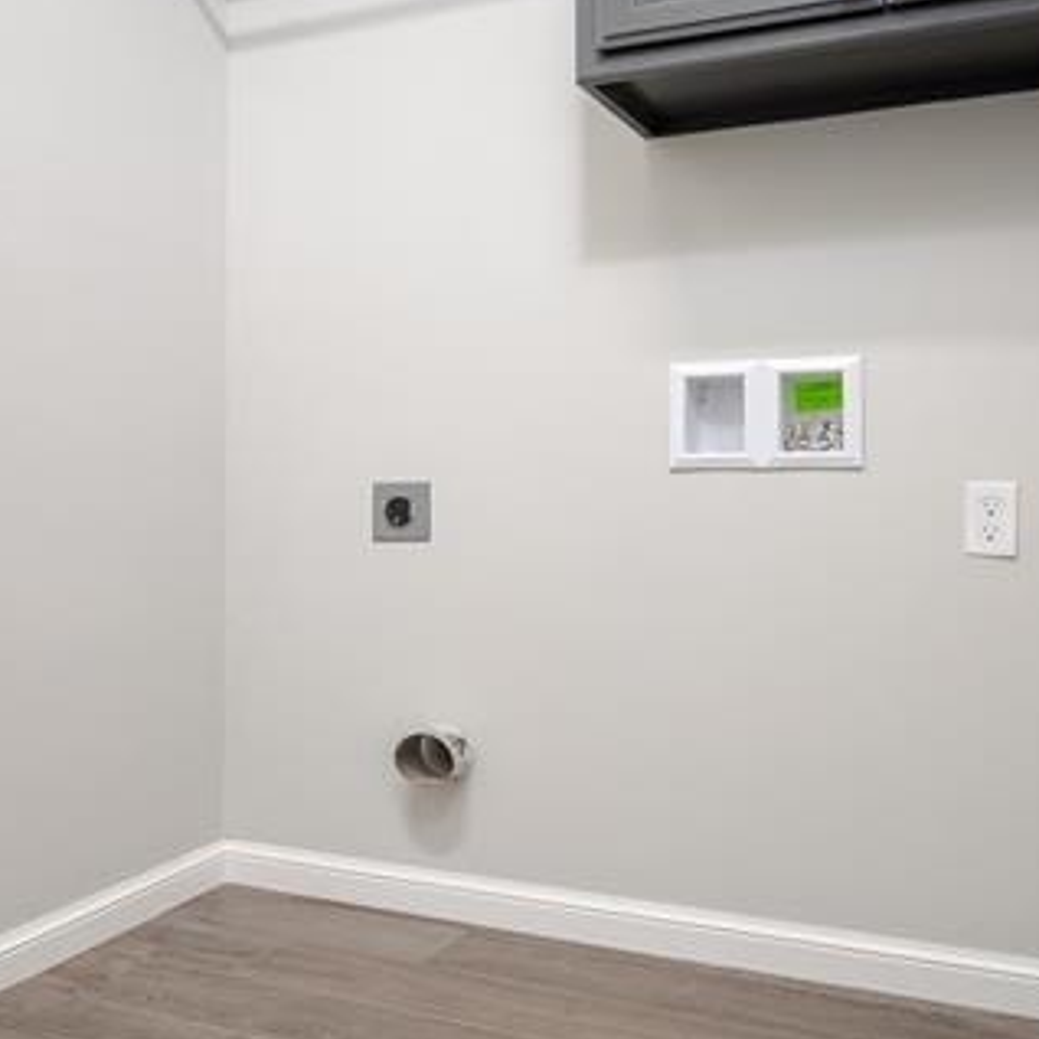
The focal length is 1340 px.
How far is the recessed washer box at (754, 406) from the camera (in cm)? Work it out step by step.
Edges: (669, 415), (863, 412)
True size ≈ 32.1 cm
Size in the image = √((863 − 669)² + (415 − 412)²) = 194 px
Distance = focal length × true size / size in the image = 1340 × 32.1 / 194 = 221.7 cm
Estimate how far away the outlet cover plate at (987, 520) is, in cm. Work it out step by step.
Edges: (990, 480), (990, 560)
True size ≈ 12.3 cm
Size in the image = 560 − 480 = 80 px
Distance = focal length × true size / size in the image = 1340 × 12.3 / 80 = 206.0 cm
